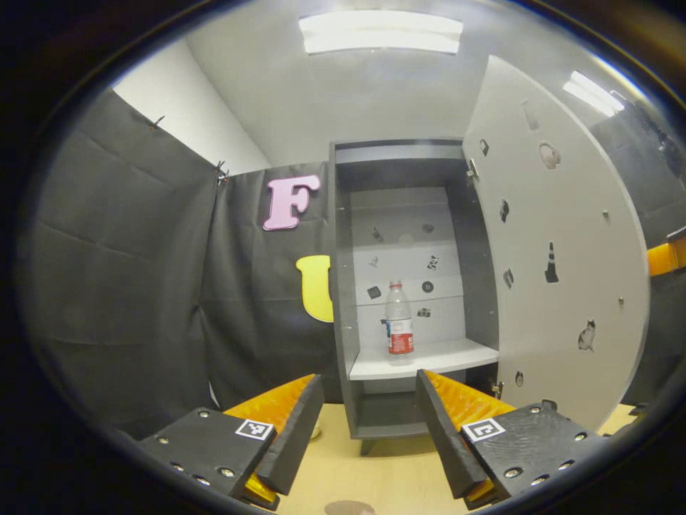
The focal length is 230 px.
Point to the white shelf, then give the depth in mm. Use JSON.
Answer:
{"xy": [428, 357], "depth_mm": 529}

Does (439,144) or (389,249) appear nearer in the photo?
(439,144)

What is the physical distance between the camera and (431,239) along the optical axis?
30.20 inches

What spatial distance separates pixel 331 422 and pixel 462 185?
1.05 meters

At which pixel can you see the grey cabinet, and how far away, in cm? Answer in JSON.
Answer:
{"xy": [342, 287], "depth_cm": 52.4}

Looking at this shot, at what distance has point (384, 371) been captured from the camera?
1.531ft

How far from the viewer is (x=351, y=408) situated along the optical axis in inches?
16.22

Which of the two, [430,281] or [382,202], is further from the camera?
[382,202]

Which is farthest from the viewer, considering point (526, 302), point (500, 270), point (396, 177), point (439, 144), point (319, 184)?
point (319, 184)

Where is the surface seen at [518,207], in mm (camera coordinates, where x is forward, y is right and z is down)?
(311, 309, -104)

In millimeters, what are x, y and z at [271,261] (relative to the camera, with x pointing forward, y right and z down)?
(1025, -335, 20)

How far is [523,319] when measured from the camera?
1.013ft

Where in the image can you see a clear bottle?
(400,320)

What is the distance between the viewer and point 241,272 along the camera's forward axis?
1.02 m

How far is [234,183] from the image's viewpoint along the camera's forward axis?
122.9 centimetres

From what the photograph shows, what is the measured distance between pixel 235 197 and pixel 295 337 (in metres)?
0.93

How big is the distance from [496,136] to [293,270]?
920 millimetres

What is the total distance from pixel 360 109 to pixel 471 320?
2533 mm

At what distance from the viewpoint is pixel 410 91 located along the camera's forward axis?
1703 millimetres

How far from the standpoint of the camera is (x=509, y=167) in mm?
308

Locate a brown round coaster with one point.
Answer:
(349, 508)

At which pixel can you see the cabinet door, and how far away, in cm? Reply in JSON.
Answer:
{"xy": [557, 250], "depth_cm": 21.6}
